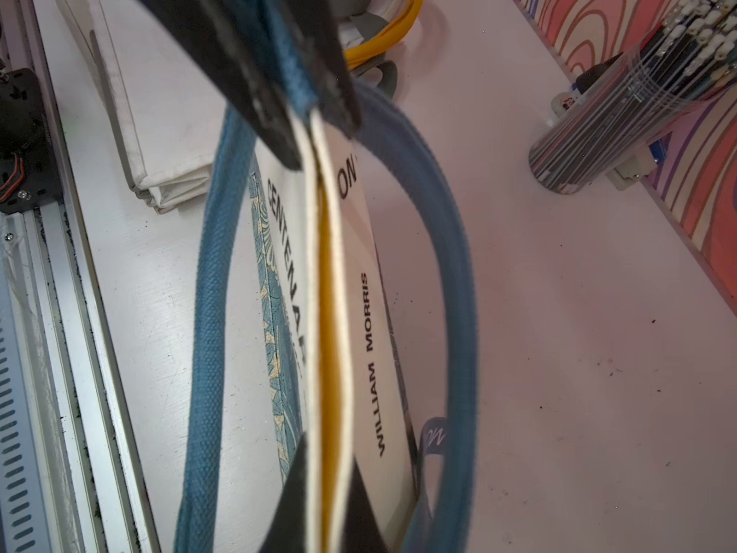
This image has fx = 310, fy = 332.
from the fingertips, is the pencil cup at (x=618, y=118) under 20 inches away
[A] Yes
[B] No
A
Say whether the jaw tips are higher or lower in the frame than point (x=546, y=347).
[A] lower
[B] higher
A
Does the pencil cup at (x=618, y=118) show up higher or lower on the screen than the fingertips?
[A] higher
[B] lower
A
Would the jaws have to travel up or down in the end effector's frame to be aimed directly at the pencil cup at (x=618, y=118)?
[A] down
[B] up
B
